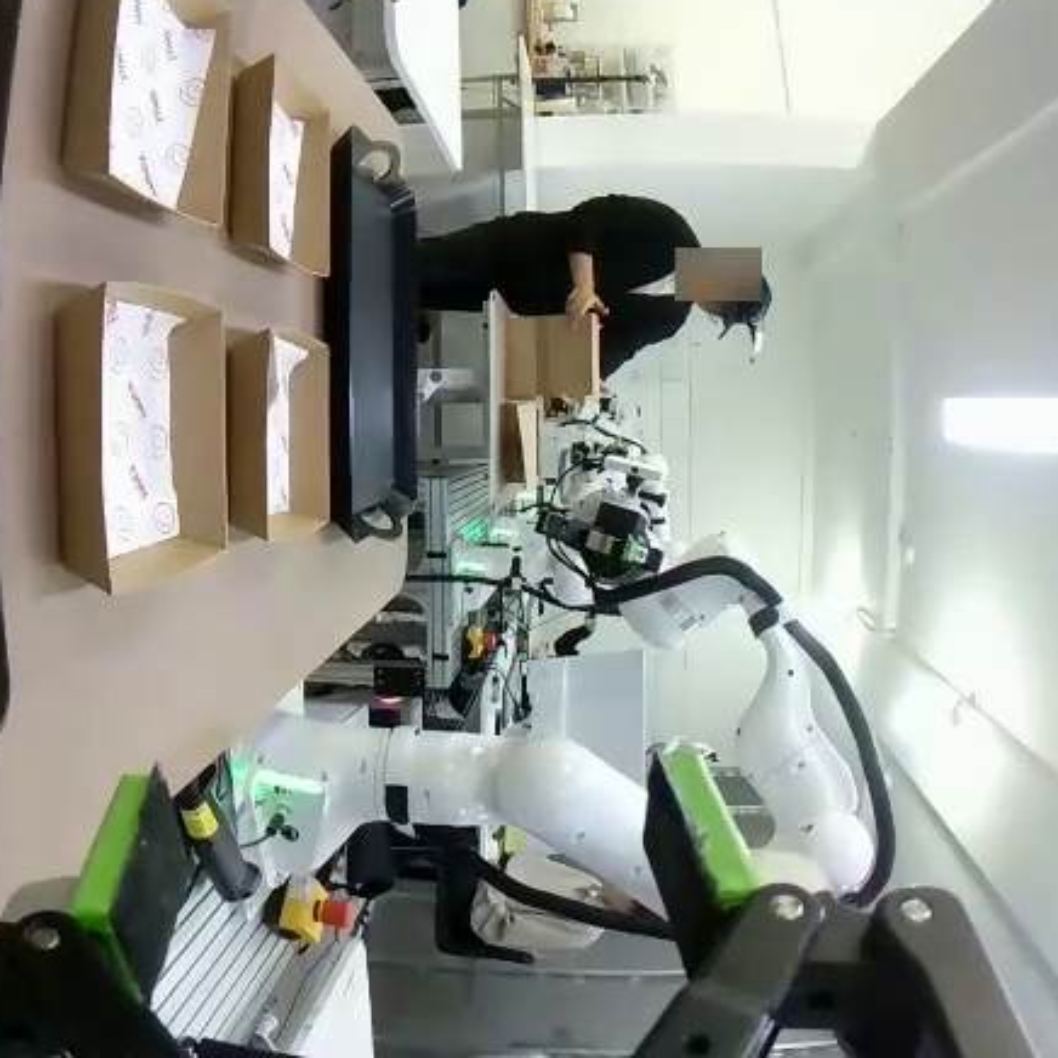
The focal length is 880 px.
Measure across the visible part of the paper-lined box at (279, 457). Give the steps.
Actual size ≈ 15.7 cm
Opposite edges: (279, 331), (279, 539)
Size in pixels = 539 - 331 = 208 px
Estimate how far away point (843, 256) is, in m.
4.203
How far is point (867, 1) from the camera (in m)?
3.848
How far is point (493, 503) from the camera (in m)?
3.071
